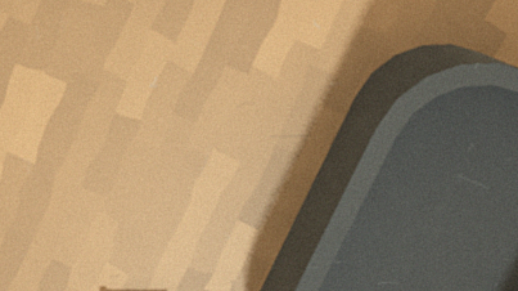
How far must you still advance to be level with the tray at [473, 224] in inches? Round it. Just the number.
3
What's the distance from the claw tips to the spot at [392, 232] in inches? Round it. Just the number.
5
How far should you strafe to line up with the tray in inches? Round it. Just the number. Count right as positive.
3
